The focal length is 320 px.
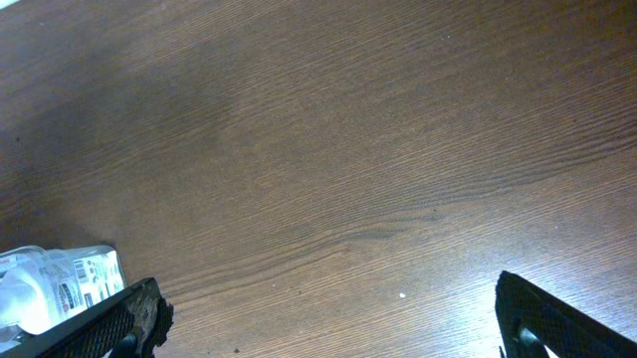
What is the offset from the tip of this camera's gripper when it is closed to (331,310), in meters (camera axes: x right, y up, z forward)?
(0.017, -0.101, 0.233)

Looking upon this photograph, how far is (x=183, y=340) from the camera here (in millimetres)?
344

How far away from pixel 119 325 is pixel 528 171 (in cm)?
35.3

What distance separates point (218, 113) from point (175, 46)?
3.84 inches

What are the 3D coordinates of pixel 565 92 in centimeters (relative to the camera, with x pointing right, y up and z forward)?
(24.7, 8.4, 31.6)

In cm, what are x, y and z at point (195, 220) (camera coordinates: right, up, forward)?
(-13.1, -4.6, 35.2)

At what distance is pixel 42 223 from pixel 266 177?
0.895 ft

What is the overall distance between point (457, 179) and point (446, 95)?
86mm

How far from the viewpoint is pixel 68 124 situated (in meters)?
0.38

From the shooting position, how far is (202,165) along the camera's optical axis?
35.5 centimetres

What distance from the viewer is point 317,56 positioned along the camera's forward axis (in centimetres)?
34.8

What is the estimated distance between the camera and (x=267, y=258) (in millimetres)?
339

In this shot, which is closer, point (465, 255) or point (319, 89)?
point (465, 255)

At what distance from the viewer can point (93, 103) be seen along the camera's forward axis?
0.38 meters

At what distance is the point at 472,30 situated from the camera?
331 millimetres

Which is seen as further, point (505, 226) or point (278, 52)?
point (278, 52)

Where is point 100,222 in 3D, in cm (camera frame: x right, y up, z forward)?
(-24.5, -5.1, 36.5)

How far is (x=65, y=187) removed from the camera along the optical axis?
1.222ft

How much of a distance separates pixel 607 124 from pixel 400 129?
19.7cm

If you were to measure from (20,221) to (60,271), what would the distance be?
16.4cm

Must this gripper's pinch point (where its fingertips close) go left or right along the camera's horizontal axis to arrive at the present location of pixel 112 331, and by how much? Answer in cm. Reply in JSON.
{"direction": "left", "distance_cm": 4.4}

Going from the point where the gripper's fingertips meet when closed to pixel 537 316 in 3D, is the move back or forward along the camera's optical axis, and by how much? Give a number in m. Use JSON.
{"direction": "back", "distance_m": 0.024}

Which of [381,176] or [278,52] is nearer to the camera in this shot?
[381,176]

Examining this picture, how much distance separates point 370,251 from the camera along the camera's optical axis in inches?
12.90

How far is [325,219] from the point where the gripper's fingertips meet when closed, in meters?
0.24
